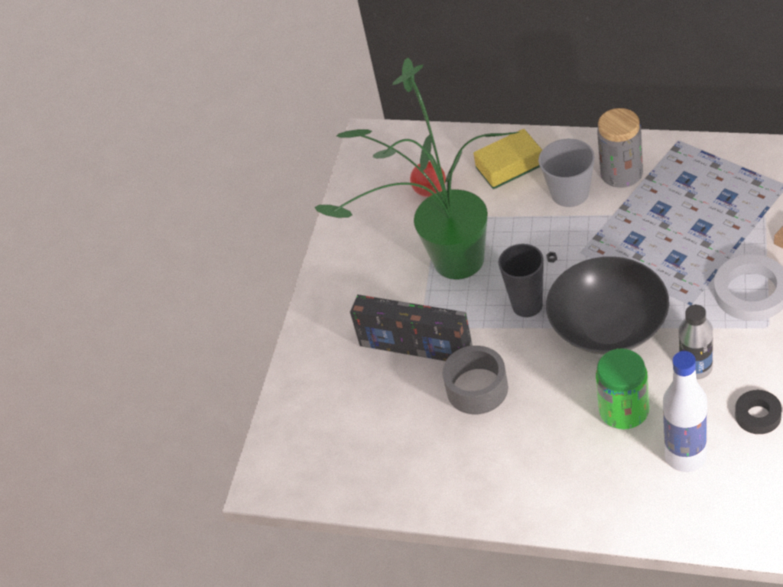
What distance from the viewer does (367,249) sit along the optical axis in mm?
2534

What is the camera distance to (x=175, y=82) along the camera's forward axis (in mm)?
4241

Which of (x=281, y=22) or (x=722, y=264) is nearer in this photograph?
(x=722, y=264)

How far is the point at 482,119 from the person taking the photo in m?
2.954

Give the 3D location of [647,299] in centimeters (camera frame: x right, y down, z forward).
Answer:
(39.9, 1.0, 234.6)

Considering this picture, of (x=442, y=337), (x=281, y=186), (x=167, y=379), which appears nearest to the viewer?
(x=442, y=337)

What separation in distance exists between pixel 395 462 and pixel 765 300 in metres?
0.619

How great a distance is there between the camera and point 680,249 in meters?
2.424

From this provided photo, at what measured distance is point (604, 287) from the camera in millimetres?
2381

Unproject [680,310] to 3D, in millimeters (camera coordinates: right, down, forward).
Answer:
(452, 27, 2347)

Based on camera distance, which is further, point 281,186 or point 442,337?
point 281,186

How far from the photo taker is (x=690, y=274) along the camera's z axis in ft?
7.837

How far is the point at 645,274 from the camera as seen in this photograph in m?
2.346

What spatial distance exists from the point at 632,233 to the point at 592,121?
19.27 inches

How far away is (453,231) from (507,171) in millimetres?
228

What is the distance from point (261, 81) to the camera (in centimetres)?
418.7

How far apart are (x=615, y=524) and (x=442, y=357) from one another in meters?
0.398
